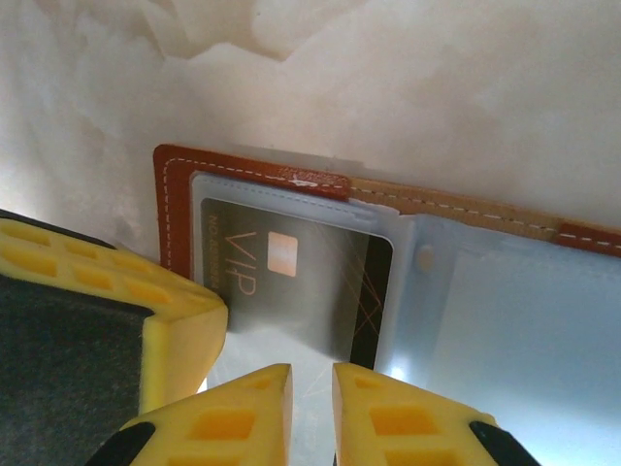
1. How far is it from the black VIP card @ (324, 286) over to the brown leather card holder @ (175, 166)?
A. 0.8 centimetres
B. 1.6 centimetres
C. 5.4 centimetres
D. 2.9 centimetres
C.
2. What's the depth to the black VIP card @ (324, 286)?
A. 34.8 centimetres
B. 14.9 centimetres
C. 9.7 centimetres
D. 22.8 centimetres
C.
